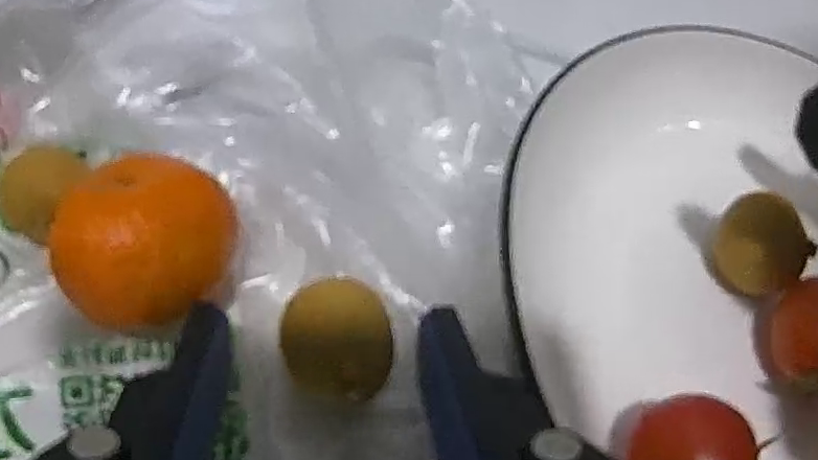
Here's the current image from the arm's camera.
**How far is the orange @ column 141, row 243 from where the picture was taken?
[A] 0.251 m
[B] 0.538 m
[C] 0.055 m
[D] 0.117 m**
D

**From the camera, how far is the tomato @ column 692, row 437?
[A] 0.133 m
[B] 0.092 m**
B

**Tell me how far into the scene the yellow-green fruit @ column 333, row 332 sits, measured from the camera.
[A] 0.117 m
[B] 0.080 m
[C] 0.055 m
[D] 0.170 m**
A

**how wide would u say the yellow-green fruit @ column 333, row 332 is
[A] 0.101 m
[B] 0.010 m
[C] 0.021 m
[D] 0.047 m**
C

